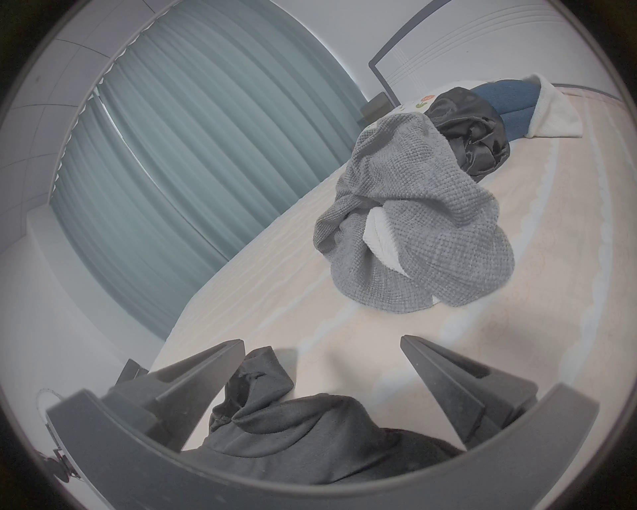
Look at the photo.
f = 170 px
<question>which of the spot at pixel 313,122 and the spot at pixel 429,158 does the camera see from farther away
Reply in plain English.</question>
<answer>Of the spot at pixel 313,122 and the spot at pixel 429,158, the one sitting further away is the spot at pixel 313,122.</answer>
<question>which of the spot at pixel 330,107 and the spot at pixel 267,394 does the camera see from farther away
Reply in plain English.</question>
<answer>Of the spot at pixel 330,107 and the spot at pixel 267,394, the one sitting further away is the spot at pixel 330,107.</answer>
<question>which of the spot at pixel 182,169 and the spot at pixel 343,249 does the camera see from farther away
Reply in plain English.</question>
<answer>Of the spot at pixel 182,169 and the spot at pixel 343,249, the one sitting further away is the spot at pixel 182,169.</answer>
<question>depth of the spot at pixel 377,203
Answer in cm. Reply in plain English.</question>
<answer>From the viewpoint of this photo, the spot at pixel 377,203 is 18 centimeters away.</answer>
